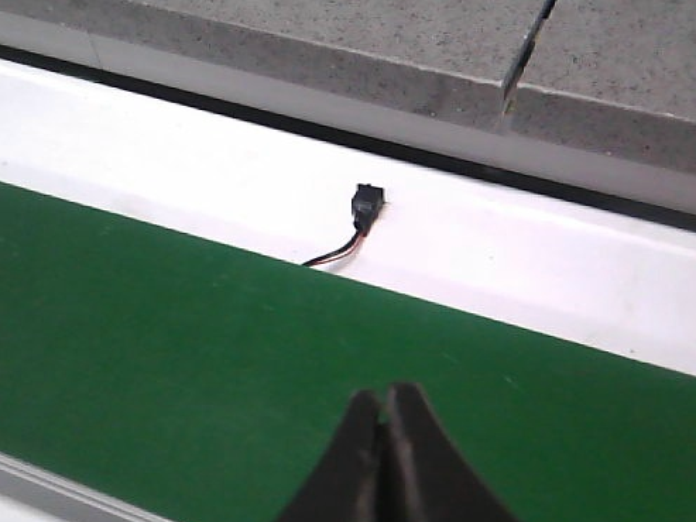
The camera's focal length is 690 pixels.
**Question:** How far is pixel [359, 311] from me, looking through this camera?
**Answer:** 36 centimetres

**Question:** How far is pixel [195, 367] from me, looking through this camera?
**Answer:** 35 centimetres

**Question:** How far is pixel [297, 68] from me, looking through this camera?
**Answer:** 51 centimetres

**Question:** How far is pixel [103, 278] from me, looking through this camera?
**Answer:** 39 centimetres

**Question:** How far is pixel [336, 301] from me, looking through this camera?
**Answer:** 37 centimetres

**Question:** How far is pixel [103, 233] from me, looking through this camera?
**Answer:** 41 centimetres

